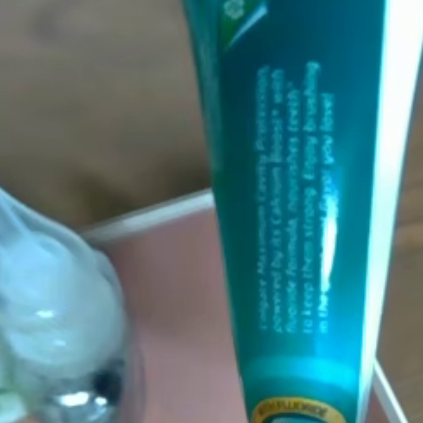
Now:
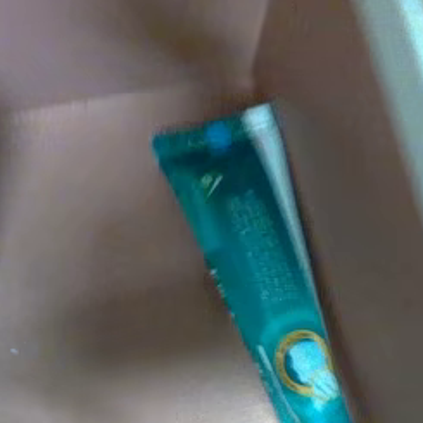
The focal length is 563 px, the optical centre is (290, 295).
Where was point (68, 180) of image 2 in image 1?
[179, 309]
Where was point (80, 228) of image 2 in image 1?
[188, 329]
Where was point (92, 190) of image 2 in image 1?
[190, 311]
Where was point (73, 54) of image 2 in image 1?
[184, 257]
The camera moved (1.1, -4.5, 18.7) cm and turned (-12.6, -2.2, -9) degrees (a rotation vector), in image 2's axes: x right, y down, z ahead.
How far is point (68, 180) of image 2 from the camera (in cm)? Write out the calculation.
Match in image 1: (179, 309)
Lens distortion: small
Corrected for the turn = (179, 309) rotated by (12.6, 2.2, 9) degrees = (208, 168)
Disparity in x = 208 - 68 = 140 px
Pixels from centre = 208 - 290 = -82 px
Depth = (focal length * move right - pixels from centre * move ahead) / disparity = (563 * 1.1 - (-82) * 18.7) / 140 = (619.3 - (-1533.4)) / 140 = 2152.7 / 140 = 15.4 cm
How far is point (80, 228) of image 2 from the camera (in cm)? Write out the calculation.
Match in image 1: (188, 329)
Lens distortion: small
Corrected for the turn = (188, 329) rotated by (12.6, 2.2, 9) degrees = (215, 190)
Disparity in x = 215 - 80 = 135 px
Pixels from centre = 215 - 290 = -75 px
Depth = (focal length * move right - pixels from centre * move ahead) / disparity = (563 * 1.1 - (-75) * 18.7) / 135 = (619.3 - (-1402.5)) / 135 = 2021.8 / 135 = 15.0 cm
